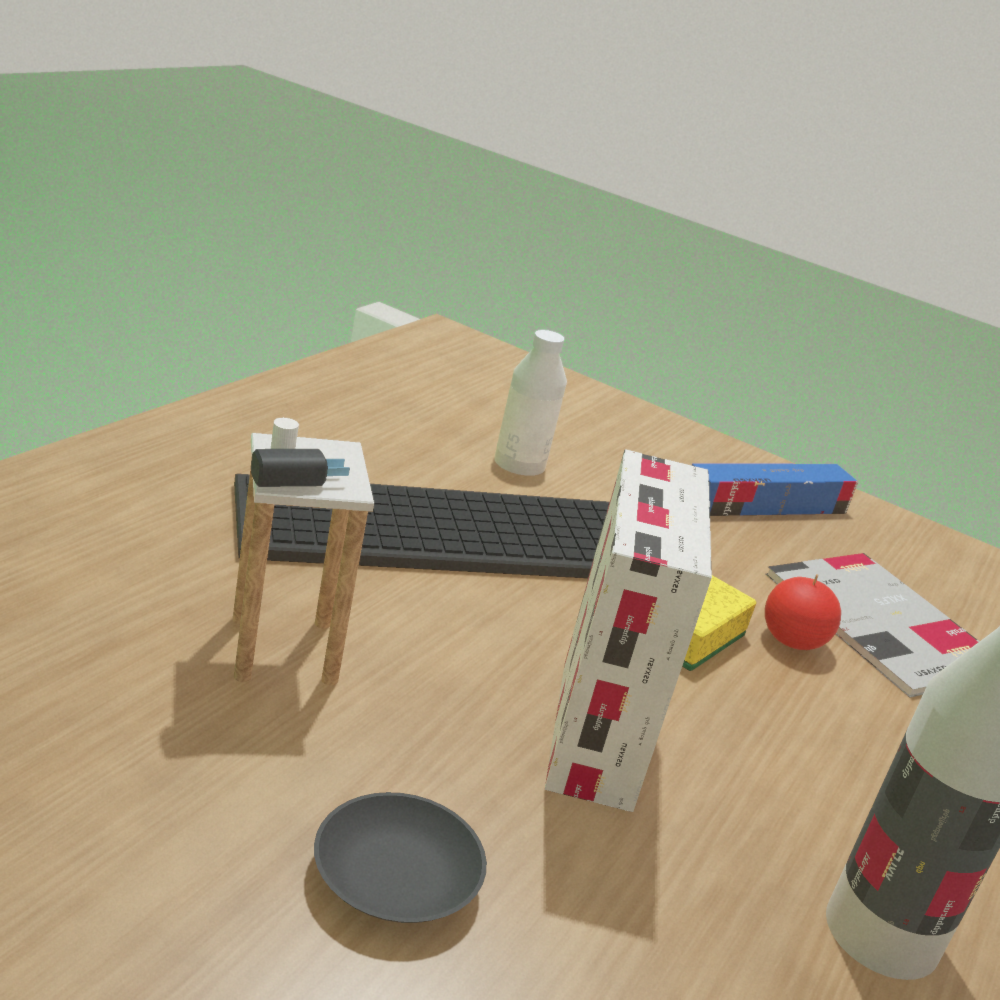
[request] i need the depth for the box located at (632, 630)
[reply] 0.793 meters
[request] From where this photo was taken, how far away is the bowl located at (400, 857)?
[reply] 0.772 meters
[request] When you look at this photo, can you tell me which of the two, the surface at (982, 901) or the surface at (842, 321), is positioned farther away from the camera that took it?
[reply] The surface at (842, 321)
[request] I need the actual distance from the box located at (632, 630) to the surface at (712, 341), not the on-screen one.
[reply] 3.538 meters
[request] How far back from the lens is the surface at (627, 714)?
[reply] 0.822 meters
[request] I'm trying to figure out how much farther back the surface at (712, 341) is than the surface at (578, 693). Any idea?
[reply] 3.393 meters
[request] Please compute the straight-line distance between the plug located at (294, 467) and the surface at (902, 779).
[reply] 0.435 meters
